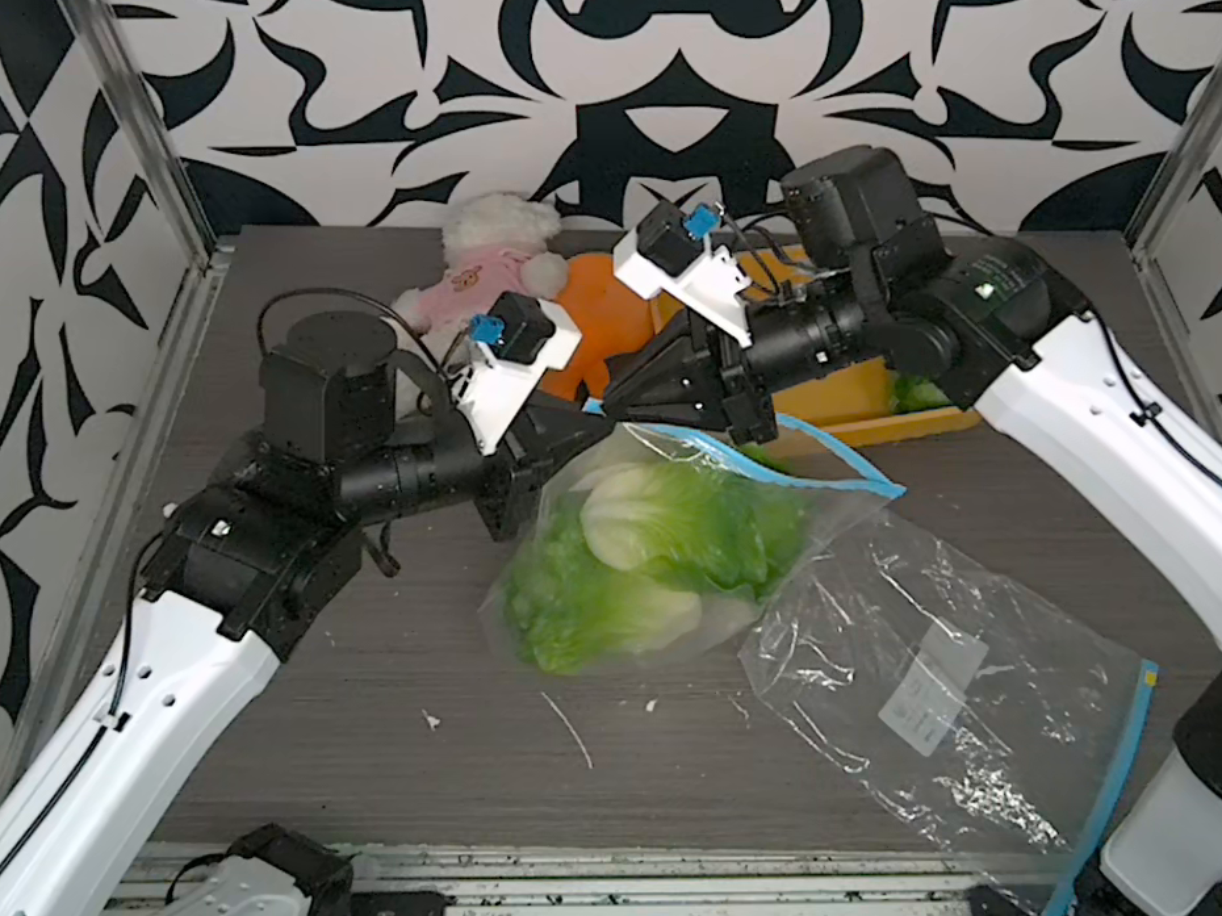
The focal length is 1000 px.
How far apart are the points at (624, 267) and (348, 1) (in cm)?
62.1
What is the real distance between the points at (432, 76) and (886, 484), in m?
0.683
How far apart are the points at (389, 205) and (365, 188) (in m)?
0.036
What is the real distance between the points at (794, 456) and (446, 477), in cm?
26.9
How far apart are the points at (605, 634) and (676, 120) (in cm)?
60.9
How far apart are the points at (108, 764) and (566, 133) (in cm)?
84.6
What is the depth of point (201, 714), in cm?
44.8
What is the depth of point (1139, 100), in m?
1.142
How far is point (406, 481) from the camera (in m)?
0.564
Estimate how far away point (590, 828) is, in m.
0.809
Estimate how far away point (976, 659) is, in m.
0.891
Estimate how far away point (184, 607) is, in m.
0.470
